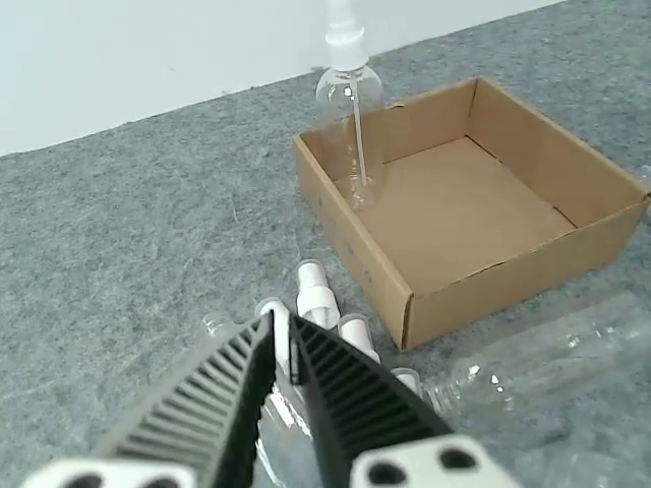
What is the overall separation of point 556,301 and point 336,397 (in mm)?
225

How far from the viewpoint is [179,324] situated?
0.991 feet

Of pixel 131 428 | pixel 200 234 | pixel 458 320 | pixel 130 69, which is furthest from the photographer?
pixel 130 69

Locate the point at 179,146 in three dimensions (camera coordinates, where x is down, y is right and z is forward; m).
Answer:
(-0.102, -0.147, 0.466)

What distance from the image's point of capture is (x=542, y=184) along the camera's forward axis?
34.4 cm

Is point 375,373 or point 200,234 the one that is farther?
point 200,234

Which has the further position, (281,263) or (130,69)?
(130,69)

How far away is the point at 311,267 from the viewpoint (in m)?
0.31

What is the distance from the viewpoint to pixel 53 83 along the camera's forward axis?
486 mm

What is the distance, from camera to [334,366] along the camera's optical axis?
0.11m

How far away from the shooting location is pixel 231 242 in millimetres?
354

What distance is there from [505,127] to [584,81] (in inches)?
6.57

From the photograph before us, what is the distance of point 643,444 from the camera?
0.22 meters

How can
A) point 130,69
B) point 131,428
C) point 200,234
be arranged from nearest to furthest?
point 131,428, point 200,234, point 130,69

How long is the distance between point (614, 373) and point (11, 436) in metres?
0.33

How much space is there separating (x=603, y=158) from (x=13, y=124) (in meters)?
0.55

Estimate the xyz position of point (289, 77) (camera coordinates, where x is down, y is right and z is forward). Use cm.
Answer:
(-21.0, -4.4, 56.9)

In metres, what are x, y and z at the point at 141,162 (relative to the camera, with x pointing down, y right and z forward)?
(-0.084, -0.180, 0.453)

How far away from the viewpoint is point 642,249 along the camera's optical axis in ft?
0.96

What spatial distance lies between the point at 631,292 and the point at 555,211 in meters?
0.08

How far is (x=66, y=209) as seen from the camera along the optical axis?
40.8cm

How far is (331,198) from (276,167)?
0.14 meters

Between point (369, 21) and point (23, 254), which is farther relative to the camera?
point (369, 21)
